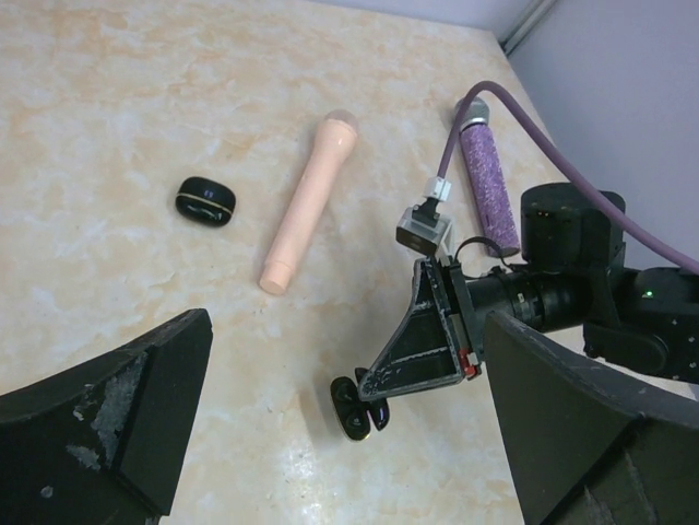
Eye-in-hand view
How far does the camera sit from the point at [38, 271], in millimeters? 369 millimeters
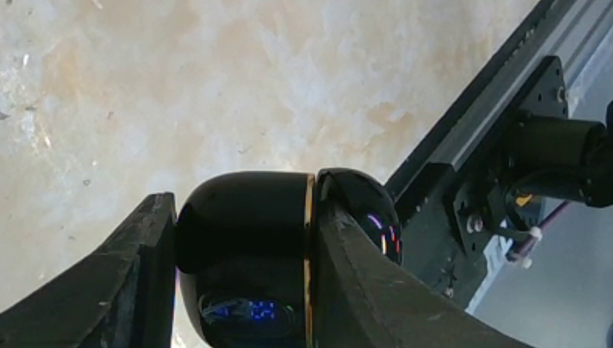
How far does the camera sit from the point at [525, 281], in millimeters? 621 millimeters
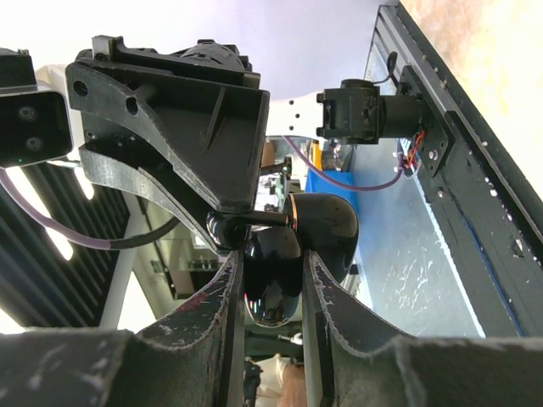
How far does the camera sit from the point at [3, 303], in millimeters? 2708 millimeters
